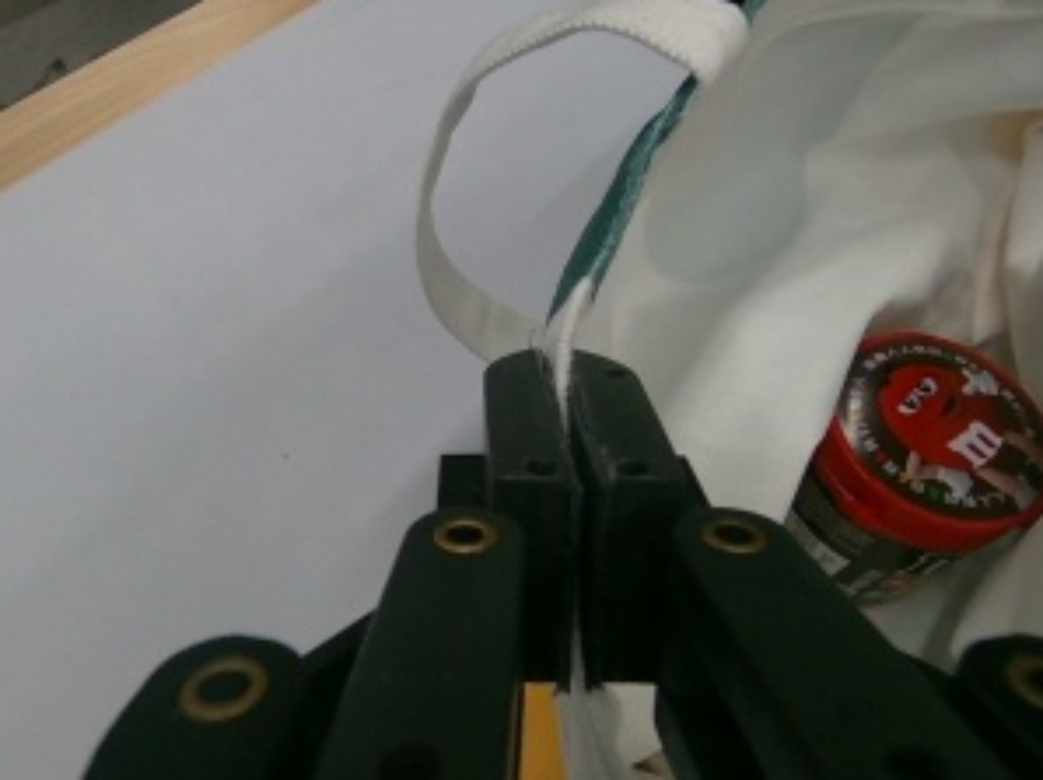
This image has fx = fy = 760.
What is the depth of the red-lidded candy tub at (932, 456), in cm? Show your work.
Real size ≈ 6.2 cm
Edges: (857, 355), (961, 557)
Size in pixels = √((961 - 857)² + (557 - 355)²) = 227 px
Distance from the camera = focal length × real size / size in pixels = 760 × 6.2 / 227 = 20.8 cm
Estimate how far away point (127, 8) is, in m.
1.43
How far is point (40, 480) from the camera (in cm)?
27.0
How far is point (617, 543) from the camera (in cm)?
7.9
